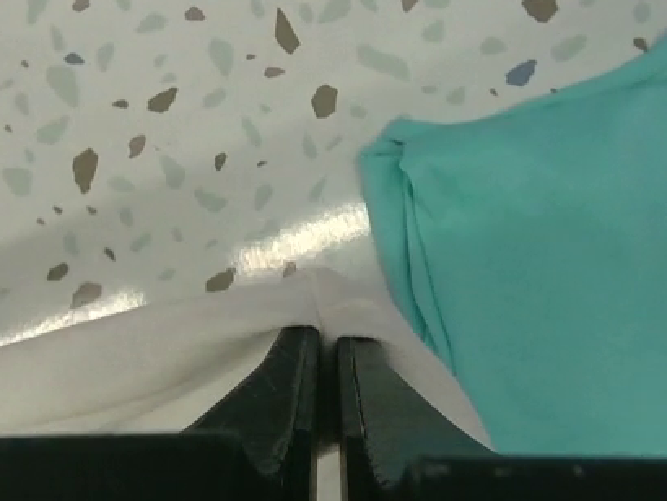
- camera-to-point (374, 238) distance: 0.354 m
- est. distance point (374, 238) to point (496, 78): 0.112 m
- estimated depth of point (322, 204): 0.356 m
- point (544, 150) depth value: 0.327 m
